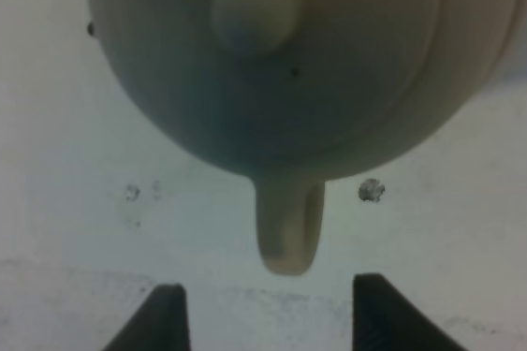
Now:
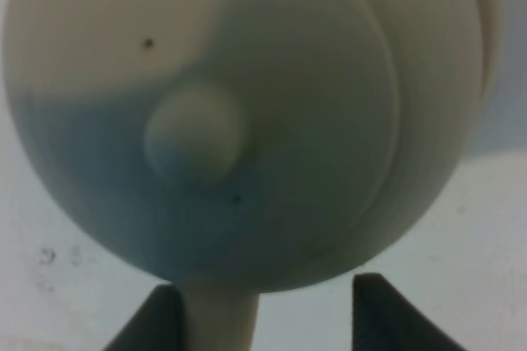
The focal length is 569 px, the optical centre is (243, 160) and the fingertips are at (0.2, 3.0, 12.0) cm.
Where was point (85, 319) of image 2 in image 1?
[169, 251]
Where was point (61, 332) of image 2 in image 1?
[148, 265]
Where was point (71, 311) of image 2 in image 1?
[156, 244]
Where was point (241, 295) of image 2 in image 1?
[298, 178]
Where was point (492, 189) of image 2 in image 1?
out of view
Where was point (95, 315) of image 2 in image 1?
[177, 247]
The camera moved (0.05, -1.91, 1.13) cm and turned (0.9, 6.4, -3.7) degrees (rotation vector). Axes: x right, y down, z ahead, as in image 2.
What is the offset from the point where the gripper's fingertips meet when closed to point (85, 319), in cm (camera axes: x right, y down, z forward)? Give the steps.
Same point in image 1: (169, 251)
Lens distortion: small
With the camera's turn undone = (169, 251) rotated by (-0.9, -6.4, 3.7) degrees = (97, 255)
Shift in y = 255 - 319 = -64 px
Pixels from centre = 255 - 160 = 95 px
Depth = (focal length · move down - pixels from centre · move ahead) / shift = (569 · (-1.91) - 95 · 1.13) / (-64) = (-1086.79 - 107.35) / (-64) = -1194.14 / (-64) = 18.7 cm
Right of the camera = (x - centre x) · depth / focal length = (85 - 243) · 18.7 / 569 = -5.2 cm
Down from the camera = (y - centre y) · depth / focal length = (319 - 160) · 18.7 / 569 = 5.2 cm
From the fingertips = (right, down, depth) - fingertips = (-5.2, 5.2, 18.7) - (0.2, 3.0, 12.0) = (-5.4, 2.2, 6.7) cm
Would the fingertips close on that exact spot? no
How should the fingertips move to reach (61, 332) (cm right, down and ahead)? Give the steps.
Same point in image 1: (148, 265)
Lens distortion: small
With the camera's turn undone = (148, 265) rotated by (-0.9, -6.4, 3.7) degrees = (74, 269)
Shift in y = 269 - 332 = -63 px
Pixels from centre = 269 - 160 = 109 px
Depth = (focal length · move down - pixels from centre · move ahead) / shift = (569 · (-1.91) - 109 · 1.13) / (-63) = (-1086.79 - 123.17) / (-63) = -1209.96 / (-63) = 19.2 cm
Right of the camera = (x - centre x) · depth / focal length = (61 - 243) · 19.2 / 569 = -6.1 cm
Down from the camera = (y - centre y) · depth / focal length = (332 - 160) · 19.2 / 569 = 5.8 cm
From the fingertips = (right, down, depth) - fingertips = (-6.1, 5.8, 19.2) - (0.2, 3.0, 12.0) = (-6.3, 2.8, 7.2) cm
Would the fingertips close on that exact spot? no
